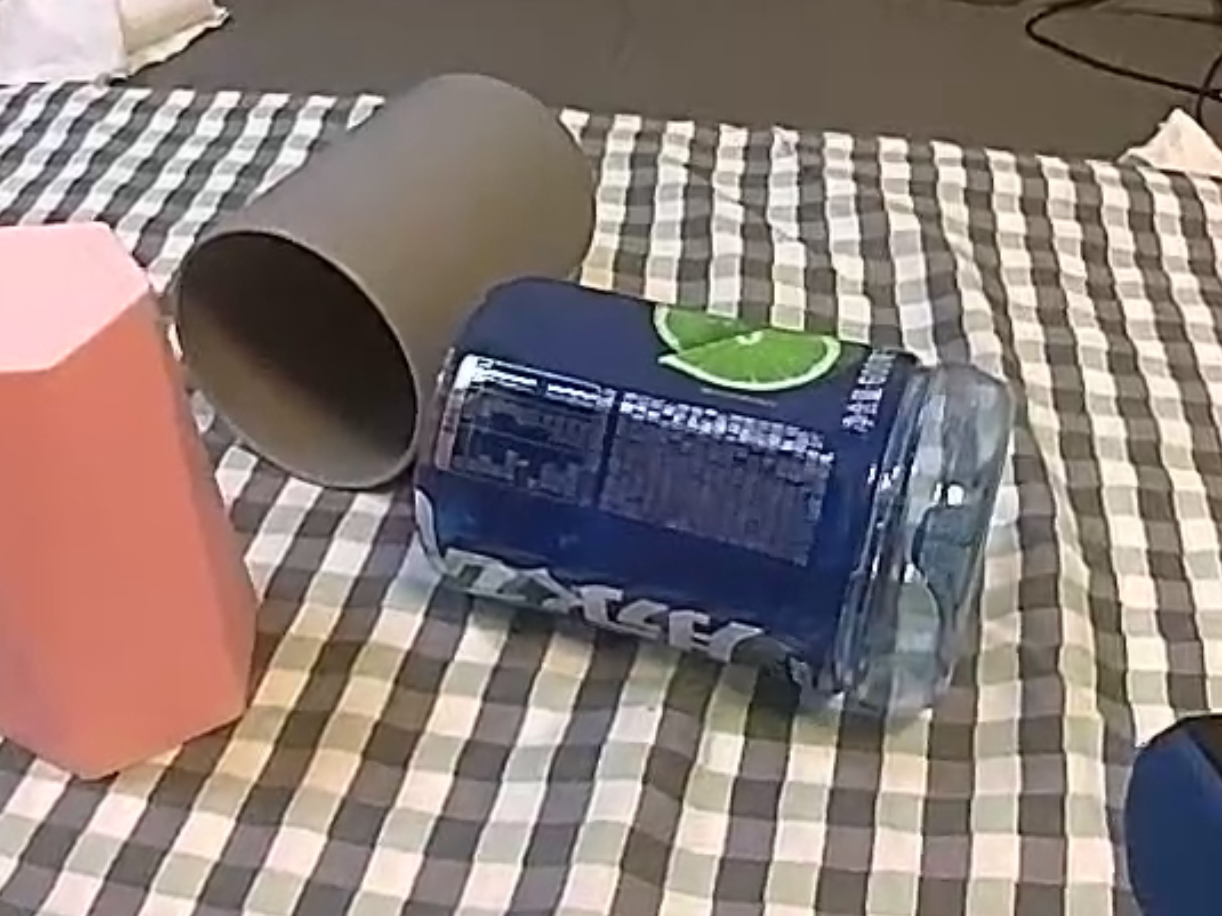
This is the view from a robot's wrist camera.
If a person has spotted the grey cup seen at (x=403, y=240), is looking rightward in the picture the right advice for finding the pink hexagonal cup seen at (x=85, y=560)?
no
If the blue bottle seen at (x=770, y=499) were spun around to face directly away from the pink hexagonal cup seen at (x=85, y=560), which side of the picture would it be facing, left or right?
right
Suppose a caption reads 'the blue bottle seen at (x=770, y=499) appears on the right side of the grey cup seen at (x=403, y=240)'. Is the caption correct?
yes
